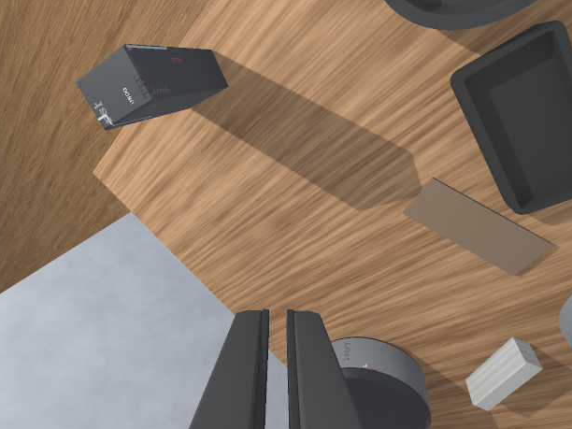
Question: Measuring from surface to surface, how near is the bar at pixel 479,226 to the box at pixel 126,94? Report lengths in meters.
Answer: approx. 0.126 metres

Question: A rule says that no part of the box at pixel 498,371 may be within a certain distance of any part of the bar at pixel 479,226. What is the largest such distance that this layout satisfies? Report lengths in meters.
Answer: approx. 0.050 metres

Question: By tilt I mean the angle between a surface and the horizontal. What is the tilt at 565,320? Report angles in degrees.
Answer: approx. 90°

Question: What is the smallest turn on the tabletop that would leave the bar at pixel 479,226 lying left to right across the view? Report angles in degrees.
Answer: approx. 26°

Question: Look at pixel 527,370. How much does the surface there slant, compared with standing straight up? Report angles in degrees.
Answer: approx. 89°

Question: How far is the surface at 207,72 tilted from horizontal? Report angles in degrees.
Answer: approx. 90°

